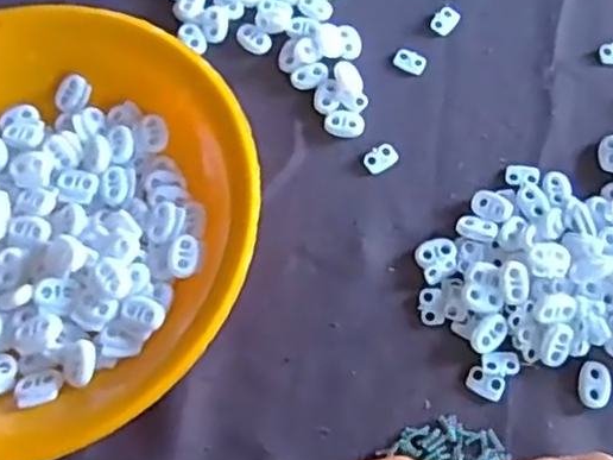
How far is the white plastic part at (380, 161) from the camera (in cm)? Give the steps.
Endpoints: (366, 169), (394, 148)
True span: about 2.0 cm
Apparent span = sqrt((394 - 366)^2 + (169 - 148)^2) = 35 px
Focal length: about 770 px
Distance = focal length * true span / apparent span = 770 * 2.0 / 35 = 44.0 cm
